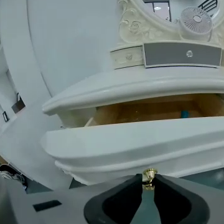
[request] Tell me the distance between the spot at pixel x=71, y=113 and the spot at pixel x=155, y=79. Use centimeters. Just the number.
[reply] 22.3
[request] Need depth of the spot at pixel x=97, y=46 from the camera. Use centimeters. Just the number.
[reply] 53.1
[request] Guess how far the spot at pixel x=109, y=97 is from the lens. Use centimeters. Just the number.
[reply] 16.2
[request] Which of the spot at pixel x=71, y=113 and the spot at pixel x=217, y=101 is at the greater distance from the camera?
[reply] spot at pixel x=71, y=113
